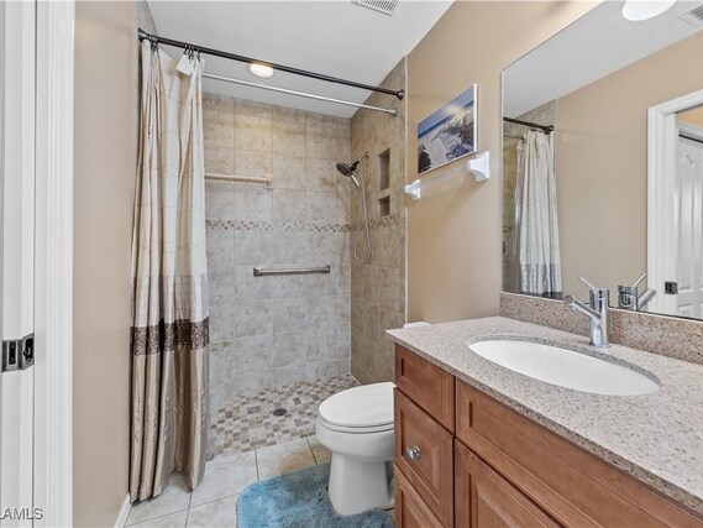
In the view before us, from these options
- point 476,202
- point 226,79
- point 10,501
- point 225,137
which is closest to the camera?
point 10,501

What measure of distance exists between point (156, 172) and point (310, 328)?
5.60 ft

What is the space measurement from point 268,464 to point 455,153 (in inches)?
74.6

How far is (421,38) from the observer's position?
171 cm

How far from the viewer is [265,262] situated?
2.49m

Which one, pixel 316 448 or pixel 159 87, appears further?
pixel 316 448

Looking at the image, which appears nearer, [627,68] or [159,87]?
[627,68]

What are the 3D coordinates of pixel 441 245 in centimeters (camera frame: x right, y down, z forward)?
(48, -10, 159)

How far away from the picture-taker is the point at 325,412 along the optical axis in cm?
128

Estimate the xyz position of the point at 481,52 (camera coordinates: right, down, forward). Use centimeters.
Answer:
(58, -94, 132)

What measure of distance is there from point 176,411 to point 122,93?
1462 millimetres

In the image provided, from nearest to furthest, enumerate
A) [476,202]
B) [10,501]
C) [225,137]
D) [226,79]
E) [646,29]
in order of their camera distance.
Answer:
[10,501] → [646,29] → [476,202] → [226,79] → [225,137]

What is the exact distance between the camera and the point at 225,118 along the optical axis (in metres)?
2.33

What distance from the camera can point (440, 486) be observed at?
2.47 ft

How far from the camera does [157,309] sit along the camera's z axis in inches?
54.6

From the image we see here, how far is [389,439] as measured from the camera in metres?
1.20

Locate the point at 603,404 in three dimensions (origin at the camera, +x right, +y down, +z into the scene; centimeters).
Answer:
(44, 24, 51)

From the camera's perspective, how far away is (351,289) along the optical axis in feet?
9.07

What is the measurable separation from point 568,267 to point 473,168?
550mm

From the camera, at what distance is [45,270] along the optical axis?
72 cm

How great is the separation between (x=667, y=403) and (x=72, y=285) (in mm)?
1359

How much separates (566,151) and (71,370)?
1661mm

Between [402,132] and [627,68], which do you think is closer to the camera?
[627,68]
